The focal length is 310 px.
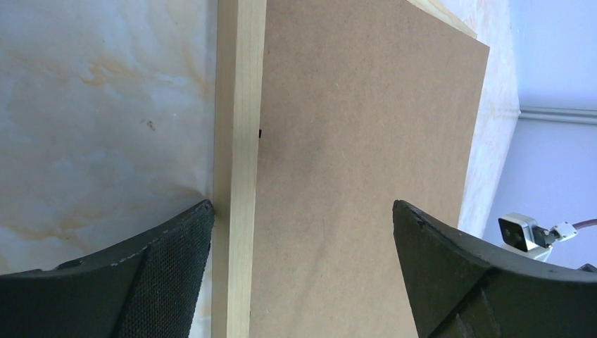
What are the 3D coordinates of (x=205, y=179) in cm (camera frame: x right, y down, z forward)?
(-4.8, 0.5, 14.7)

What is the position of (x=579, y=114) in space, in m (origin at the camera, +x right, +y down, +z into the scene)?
(0.690, -0.137, 0.753)

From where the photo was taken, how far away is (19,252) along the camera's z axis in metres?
0.101

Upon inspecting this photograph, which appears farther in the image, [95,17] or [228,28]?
[228,28]

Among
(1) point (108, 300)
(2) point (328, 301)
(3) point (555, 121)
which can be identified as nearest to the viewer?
(1) point (108, 300)

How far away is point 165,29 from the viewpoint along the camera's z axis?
0.393 feet

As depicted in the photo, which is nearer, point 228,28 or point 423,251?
point 423,251

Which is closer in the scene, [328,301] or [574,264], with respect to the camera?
[328,301]

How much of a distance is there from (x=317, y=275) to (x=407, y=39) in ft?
0.660

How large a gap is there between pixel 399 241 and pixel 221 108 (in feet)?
0.334

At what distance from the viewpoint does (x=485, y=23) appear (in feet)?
1.396

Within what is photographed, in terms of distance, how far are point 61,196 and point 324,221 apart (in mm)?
152

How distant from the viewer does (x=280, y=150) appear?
171mm

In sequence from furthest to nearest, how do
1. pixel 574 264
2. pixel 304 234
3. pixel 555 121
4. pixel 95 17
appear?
pixel 555 121 → pixel 574 264 → pixel 304 234 → pixel 95 17

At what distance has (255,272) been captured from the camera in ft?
0.583

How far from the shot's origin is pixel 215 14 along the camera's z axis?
5.25 inches

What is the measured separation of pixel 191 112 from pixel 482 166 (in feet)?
2.014

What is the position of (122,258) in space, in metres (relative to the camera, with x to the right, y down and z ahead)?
(-0.047, 0.023, 0.078)

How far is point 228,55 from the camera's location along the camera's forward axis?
13.4 centimetres

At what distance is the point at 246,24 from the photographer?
5.24 inches

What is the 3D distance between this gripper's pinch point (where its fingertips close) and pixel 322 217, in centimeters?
6.7

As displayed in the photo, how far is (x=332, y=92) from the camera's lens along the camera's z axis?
194mm

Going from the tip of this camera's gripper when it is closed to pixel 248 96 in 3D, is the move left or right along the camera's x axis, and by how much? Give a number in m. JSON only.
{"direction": "left", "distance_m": 0.025}

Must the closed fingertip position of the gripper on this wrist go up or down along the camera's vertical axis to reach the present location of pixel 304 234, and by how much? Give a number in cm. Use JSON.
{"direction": "down", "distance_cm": 2.4}

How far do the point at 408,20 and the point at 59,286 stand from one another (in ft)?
0.884

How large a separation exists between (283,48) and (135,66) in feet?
0.239

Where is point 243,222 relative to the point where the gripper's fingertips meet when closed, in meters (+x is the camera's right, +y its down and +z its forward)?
(-0.031, 0.008, 0.007)
